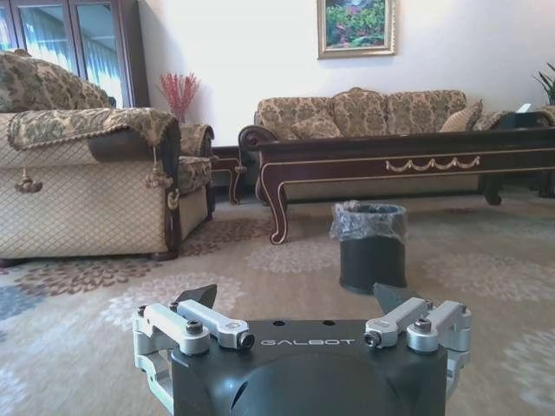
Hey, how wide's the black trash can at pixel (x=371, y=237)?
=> 198 mm
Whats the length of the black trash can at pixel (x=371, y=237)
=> 320 mm
